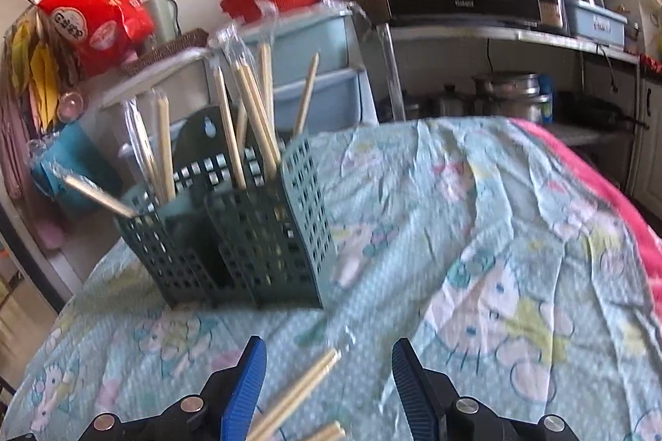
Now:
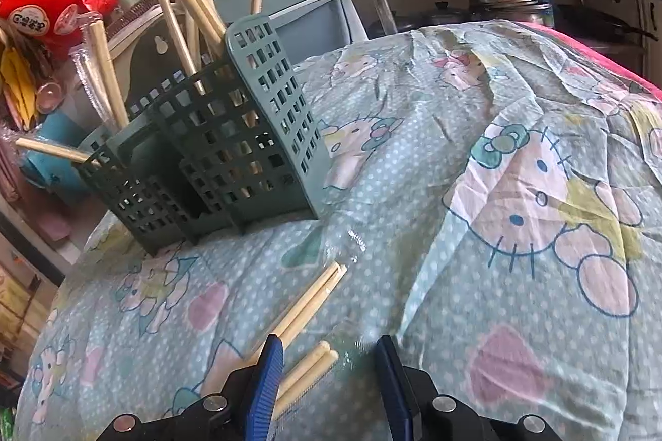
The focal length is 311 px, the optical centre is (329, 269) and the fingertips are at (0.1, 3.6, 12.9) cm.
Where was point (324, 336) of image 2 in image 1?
[325, 402]
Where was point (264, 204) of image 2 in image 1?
[281, 290]
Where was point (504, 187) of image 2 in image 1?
[467, 305]
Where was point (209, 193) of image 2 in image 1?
[238, 274]
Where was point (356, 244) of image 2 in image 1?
[349, 337]
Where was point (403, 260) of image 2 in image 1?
[385, 354]
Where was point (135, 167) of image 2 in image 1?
[177, 237]
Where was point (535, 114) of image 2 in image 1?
[506, 239]
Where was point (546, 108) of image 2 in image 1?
[518, 232]
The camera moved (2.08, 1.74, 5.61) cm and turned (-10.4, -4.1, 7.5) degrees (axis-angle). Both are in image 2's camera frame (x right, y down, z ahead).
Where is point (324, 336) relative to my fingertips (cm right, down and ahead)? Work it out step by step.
Same point in image 1: (325, 402)
Lens distortion: small
Corrected for the turn = (325, 402) rotated by (10.4, 4.1, -7.5) degrees = (360, 338)
Shift in x = 360 - 324 = 36 px
Pixels from centre = 360 - 329 = 31 px
Depth = (focal length × move right - pixels from centre × move ahead) / shift = (311 × 2.08 - 31 × 5.61) / 36 = (646.88 - 173.91) / 36 = 472.97 / 36 = 13.1 cm
Right of the camera = (x - centre x) × depth / focal length = (324 - 329) × 13.1 / 311 = -0.2 cm
Down from the camera = (y - centre y) × depth / focal length = (336 - 269) × 13.1 / 311 = 2.8 cm
From the fingertips = (right, down, depth) - fingertips = (-0.2, 2.8, 13.1) - (0.1, 3.6, 12.9) = (-0.3, -0.8, 0.2) cm
Is that point where the fingertips would close? yes
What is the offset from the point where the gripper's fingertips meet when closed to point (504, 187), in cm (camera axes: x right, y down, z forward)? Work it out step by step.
Same point in image 1: (467, 305)
Lens distortion: too large to triangulate
Depth by eye ≈ 13.7 cm
Right of the camera ≈ 9.0 cm
Down from the camera ≈ -4.2 cm
From the fingertips = (right, down, depth) - fingertips = (9.0, -4.2, 13.7) - (0.1, 3.6, 12.9) = (8.9, -7.8, 0.8) cm
Is that point where the fingertips would close? no
